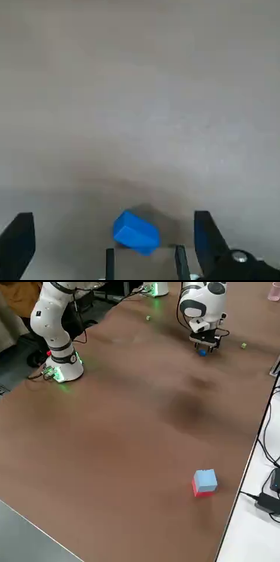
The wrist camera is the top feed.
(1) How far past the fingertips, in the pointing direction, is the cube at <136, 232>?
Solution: 0.08 m.
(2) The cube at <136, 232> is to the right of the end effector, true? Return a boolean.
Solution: True
